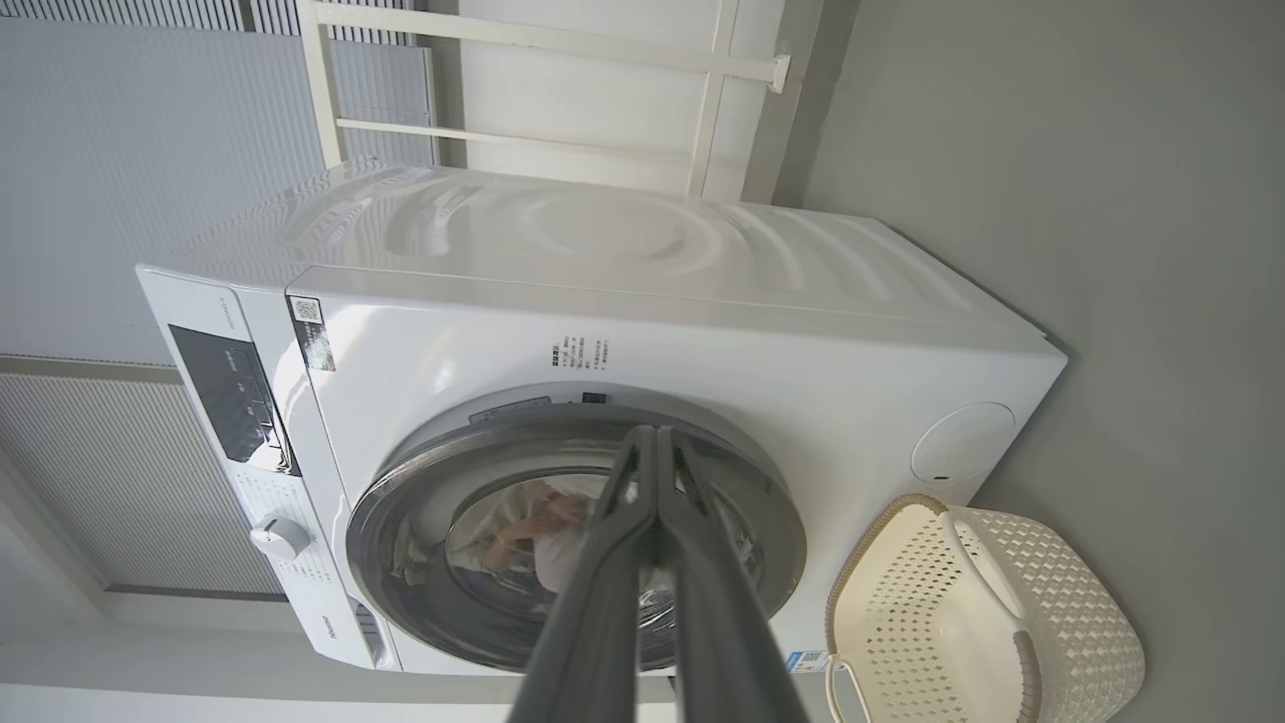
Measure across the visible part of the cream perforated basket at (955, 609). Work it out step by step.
Actual span ≈ 28.2 cm
Edges: (827, 609), (1118, 609)
Apparent span = 1118 - 827 = 291 px
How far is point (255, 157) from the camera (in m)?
0.98
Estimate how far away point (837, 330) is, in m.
0.40
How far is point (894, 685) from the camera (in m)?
0.54
